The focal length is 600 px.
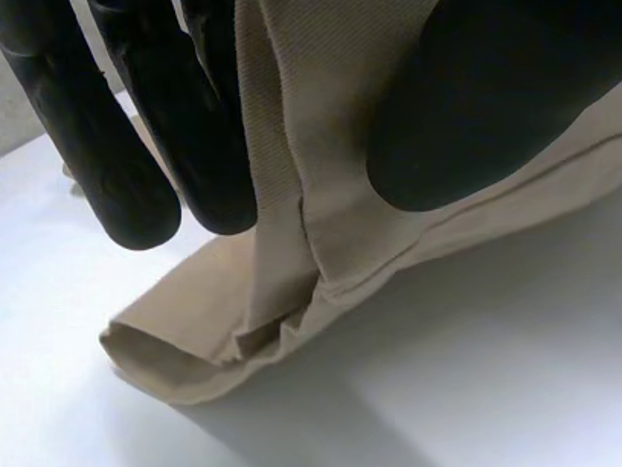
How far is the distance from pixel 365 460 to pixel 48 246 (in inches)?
12.95

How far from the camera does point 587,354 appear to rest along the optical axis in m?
0.214

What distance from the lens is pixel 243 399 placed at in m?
0.251

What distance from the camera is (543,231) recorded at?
0.881ft

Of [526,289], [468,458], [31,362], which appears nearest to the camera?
[468,458]

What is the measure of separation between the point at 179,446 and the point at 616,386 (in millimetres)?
167

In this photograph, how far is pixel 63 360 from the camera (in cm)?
32.0

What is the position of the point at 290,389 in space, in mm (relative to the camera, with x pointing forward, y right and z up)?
(246, -9, -65)

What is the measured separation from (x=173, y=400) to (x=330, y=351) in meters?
0.073

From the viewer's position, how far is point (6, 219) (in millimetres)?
526

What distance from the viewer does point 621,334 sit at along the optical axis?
215 millimetres

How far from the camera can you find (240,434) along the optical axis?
0.238 metres

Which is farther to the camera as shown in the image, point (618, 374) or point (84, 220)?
point (84, 220)

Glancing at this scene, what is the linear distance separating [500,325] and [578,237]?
5.8 centimetres

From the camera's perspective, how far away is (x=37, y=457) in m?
0.267

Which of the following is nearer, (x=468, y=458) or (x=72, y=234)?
(x=468, y=458)

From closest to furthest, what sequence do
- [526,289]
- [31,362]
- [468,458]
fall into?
[468,458] < [526,289] < [31,362]

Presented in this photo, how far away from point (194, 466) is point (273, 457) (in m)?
0.034

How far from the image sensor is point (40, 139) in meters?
0.698

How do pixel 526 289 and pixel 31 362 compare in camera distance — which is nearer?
pixel 526 289

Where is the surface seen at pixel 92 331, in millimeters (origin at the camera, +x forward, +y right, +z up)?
(332, -123, -55)

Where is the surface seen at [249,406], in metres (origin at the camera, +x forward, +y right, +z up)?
(0.247, -0.026, -0.072)

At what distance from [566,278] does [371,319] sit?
82 millimetres
